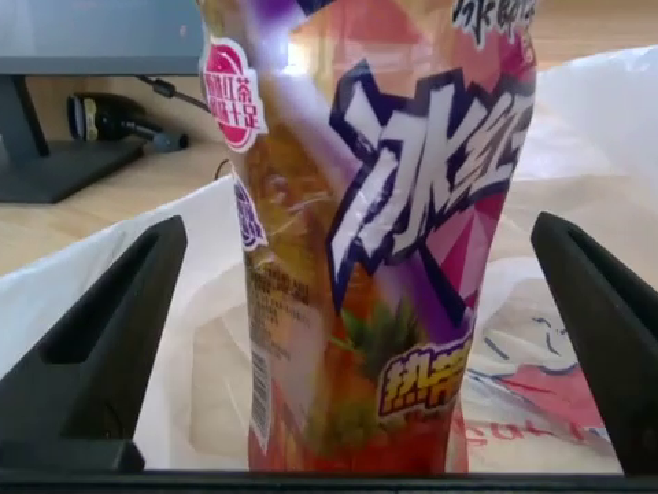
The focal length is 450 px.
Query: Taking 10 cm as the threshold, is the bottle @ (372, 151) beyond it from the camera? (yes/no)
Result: no
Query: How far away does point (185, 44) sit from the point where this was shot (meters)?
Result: 0.383 m
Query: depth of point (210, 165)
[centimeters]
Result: 49.5 cm
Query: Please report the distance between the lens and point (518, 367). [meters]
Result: 0.189 m
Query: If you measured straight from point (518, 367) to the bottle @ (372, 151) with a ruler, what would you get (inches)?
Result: 6.3 in
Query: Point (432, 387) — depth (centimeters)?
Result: 9.2 cm
